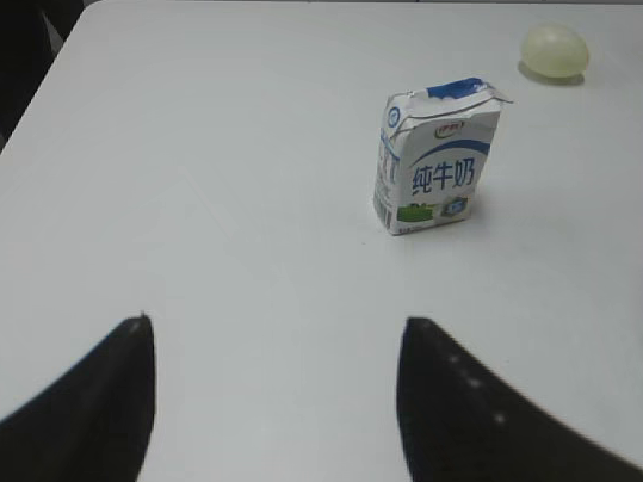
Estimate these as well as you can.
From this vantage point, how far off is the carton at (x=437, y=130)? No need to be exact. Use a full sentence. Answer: The distance between the lens and the carton at (x=437, y=130) is 383 mm.
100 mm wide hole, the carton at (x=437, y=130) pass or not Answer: Yes.
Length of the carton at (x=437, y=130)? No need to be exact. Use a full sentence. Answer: Measured end to end, the carton at (x=437, y=130) is approximately 118 mm.
